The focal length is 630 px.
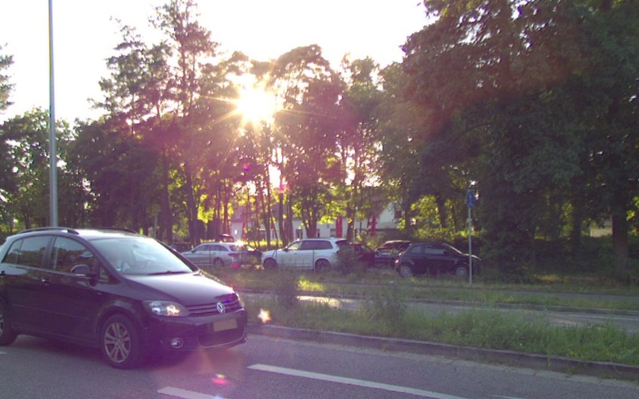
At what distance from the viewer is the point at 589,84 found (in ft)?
65.9

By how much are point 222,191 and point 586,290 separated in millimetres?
35505

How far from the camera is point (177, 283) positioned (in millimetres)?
7151

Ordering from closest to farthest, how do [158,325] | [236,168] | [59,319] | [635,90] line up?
1. [158,325]
2. [59,319]
3. [635,90]
4. [236,168]

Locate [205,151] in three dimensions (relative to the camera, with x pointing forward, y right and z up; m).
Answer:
(43.95, -8.07, 3.29)

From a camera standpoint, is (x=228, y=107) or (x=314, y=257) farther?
(x=228, y=107)

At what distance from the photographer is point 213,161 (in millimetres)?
45693

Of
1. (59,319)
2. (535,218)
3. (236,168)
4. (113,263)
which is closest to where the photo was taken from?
(59,319)

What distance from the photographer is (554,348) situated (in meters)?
7.48

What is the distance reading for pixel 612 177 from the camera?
21.5 meters

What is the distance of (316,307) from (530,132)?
12367 millimetres

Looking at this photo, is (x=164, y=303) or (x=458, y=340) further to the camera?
(x=458, y=340)

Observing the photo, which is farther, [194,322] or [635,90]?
[635,90]

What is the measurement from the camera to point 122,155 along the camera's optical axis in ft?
186

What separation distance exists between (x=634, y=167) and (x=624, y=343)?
51.5 ft

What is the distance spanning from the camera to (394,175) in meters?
34.1

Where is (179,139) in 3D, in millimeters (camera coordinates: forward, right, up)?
(47374, -10690, 4432)

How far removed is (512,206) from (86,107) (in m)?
41.4

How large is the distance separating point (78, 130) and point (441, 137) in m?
38.2

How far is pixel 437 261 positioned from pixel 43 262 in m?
20.4

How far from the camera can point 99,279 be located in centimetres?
702

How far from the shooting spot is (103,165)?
2116 inches

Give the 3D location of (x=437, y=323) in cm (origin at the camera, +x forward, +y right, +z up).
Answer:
(874, 156, -163)
